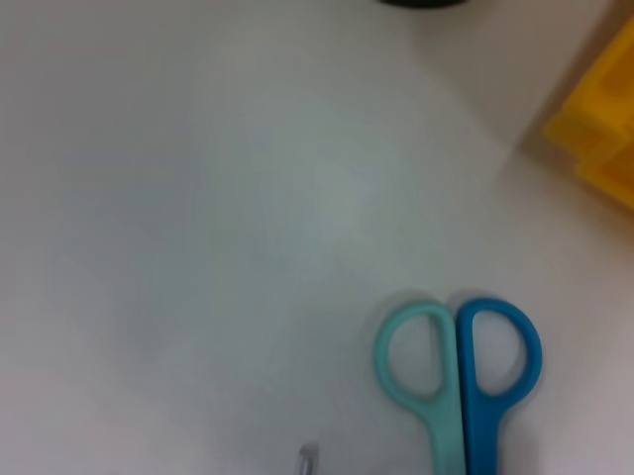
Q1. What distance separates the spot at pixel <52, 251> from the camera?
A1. about 19.6 centimeters

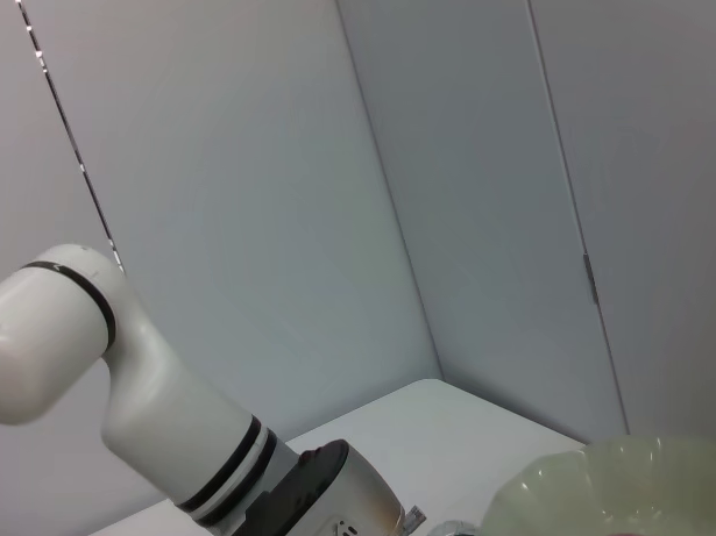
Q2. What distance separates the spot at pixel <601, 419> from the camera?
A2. about 68.3 centimeters

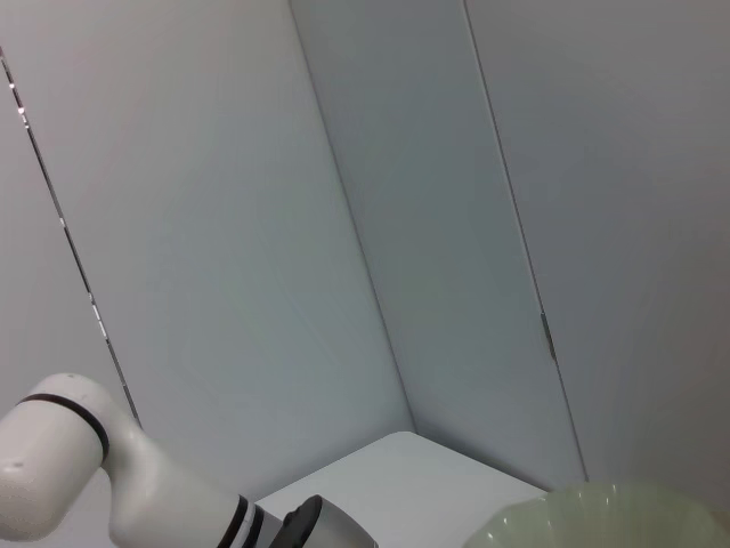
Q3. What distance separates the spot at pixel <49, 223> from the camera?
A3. about 82.2 centimeters

